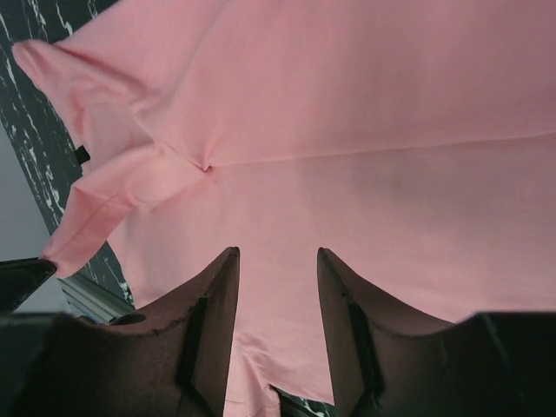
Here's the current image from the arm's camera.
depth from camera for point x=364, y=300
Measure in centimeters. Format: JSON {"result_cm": 8.8}
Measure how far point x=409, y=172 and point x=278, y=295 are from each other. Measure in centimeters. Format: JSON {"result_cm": 14.0}
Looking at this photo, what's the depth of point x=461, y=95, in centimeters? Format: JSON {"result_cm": 13.4}
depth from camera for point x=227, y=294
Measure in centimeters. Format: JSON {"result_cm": 11.7}
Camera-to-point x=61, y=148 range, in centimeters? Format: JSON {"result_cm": 39.8}
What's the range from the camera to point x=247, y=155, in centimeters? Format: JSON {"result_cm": 21.7}
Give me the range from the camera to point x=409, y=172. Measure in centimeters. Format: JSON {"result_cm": 15.8}
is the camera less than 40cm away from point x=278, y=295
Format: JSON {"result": true}
